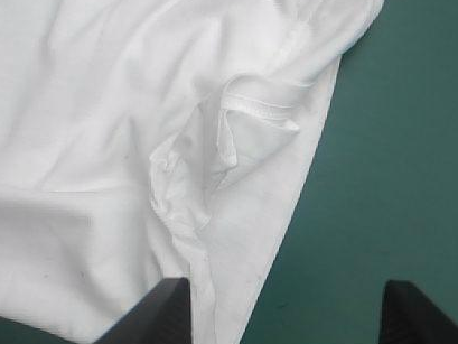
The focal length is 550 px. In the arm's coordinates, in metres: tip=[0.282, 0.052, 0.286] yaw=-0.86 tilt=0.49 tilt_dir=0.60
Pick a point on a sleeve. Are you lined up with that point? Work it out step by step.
Sleeve: pixel (216, 176)
Where the gripper would land: (259, 271)
Gap right in the image ≈ -0.025 m
Gap up in the image ≈ 0.051 m
Image right, in the arm's axes = (cos(yaw), sin(yaw)) = (cos(-0.86), sin(-0.86)) = (0.652, -0.758)
Image up, in the arm's axes = (-sin(yaw), cos(yaw)) = (0.758, 0.652)
Move = gap right × image right + gap up × image up = -0.025 × (0.652, -0.758) + 0.051 × (0.758, 0.652) = (0.022, 0.052) m
Target = tip + move = (0.282, 0.052) + (0.022, 0.052) = (0.304, 0.104) m
Distance to move = √(0.022² + 0.052²) = 0.056 m
Lined up (within 0.02 m)? 0.056 ≥ 0.02, so no
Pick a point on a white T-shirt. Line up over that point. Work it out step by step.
White T-shirt: pixel (129, 84)
Where the gripper would land: (259, 271)
Gap right in the image ≈ -0.079 m
Gap up in the image ≈ 0.105 m
Image right, in the arm's axes = (cos(yaw), sin(yaw)) = (cos(-0.86), sin(-0.86)) = (0.652, -0.758)
Image up, in the arm's axes = (-sin(yaw), cos(yaw)) = (0.758, 0.652)
Move = gap right × image right + gap up × image up = -0.079 × (0.652, -0.758) + 0.105 × (0.758, 0.652) = (0.028, 0.128) m
Target = tip + move = (0.282, 0.052) + (0.028, 0.128) = (0.310, 0.180) m
Distance to move = √(0.028² + 0.128²) = 0.131 m
Lined up before moving (within 0.02 m)? 0.131 ≥ 0.02, so no
